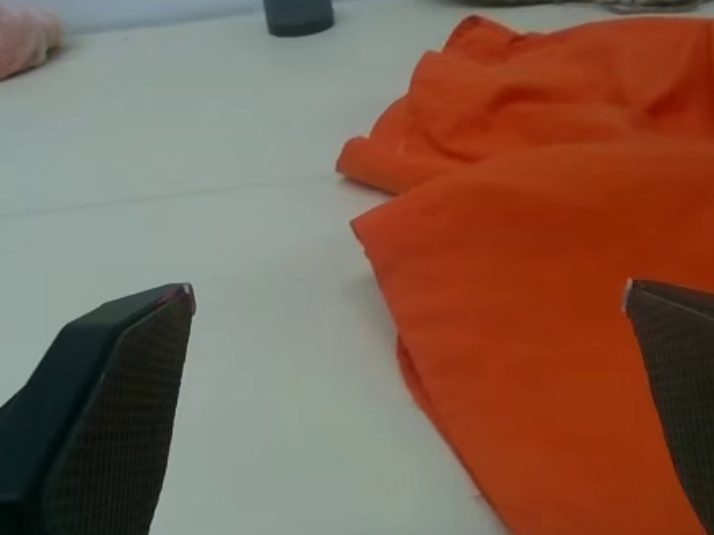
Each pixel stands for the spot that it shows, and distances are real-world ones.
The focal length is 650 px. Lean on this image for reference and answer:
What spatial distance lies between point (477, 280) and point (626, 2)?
1.356 ft

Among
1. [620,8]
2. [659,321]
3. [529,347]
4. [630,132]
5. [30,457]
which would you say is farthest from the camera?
[620,8]

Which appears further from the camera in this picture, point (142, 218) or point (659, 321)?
point (142, 218)

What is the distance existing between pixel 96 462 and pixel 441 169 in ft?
0.847

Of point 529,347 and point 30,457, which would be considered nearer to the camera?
point 30,457

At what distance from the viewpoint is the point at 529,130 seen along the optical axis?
0.324 meters

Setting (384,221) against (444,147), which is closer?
(384,221)

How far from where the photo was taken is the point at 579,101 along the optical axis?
33.7 cm

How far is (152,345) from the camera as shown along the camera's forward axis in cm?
8.6

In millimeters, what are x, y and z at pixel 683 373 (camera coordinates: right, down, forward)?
(45, 14, 88)

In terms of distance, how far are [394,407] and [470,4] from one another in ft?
1.574

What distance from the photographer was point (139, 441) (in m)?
0.080

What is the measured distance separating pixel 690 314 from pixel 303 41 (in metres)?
0.516

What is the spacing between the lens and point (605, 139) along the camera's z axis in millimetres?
296

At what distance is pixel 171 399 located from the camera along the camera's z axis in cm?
9.5

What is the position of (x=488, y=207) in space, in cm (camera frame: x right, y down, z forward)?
(4.7, -2.2, 23.0)

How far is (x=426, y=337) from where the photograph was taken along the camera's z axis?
217 millimetres

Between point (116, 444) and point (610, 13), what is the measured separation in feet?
1.821

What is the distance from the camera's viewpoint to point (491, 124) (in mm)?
340

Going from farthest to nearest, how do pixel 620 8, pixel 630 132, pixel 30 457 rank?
pixel 620 8 → pixel 630 132 → pixel 30 457

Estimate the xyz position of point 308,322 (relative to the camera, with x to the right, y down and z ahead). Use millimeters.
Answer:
(-18, 21, 251)

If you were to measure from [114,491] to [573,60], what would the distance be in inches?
14.76

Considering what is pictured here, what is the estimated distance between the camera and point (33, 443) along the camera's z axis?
6.2 cm
